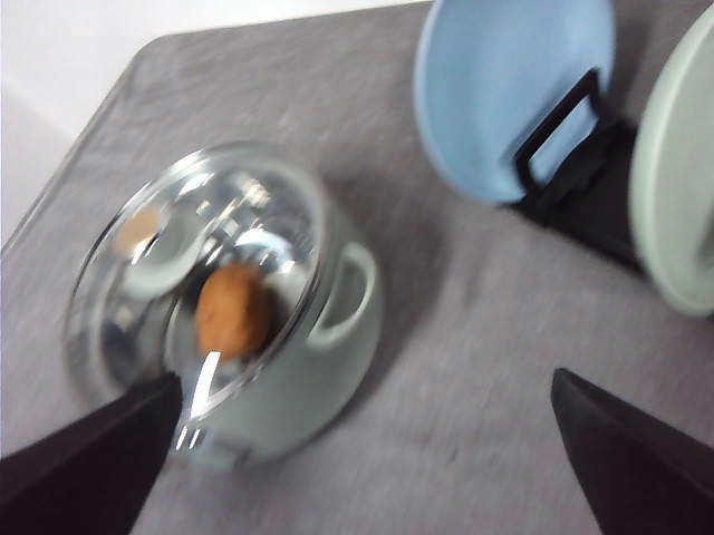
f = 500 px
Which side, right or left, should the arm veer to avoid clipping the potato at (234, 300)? right
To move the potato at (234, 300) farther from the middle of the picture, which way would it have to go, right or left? left
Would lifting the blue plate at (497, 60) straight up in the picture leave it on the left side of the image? no
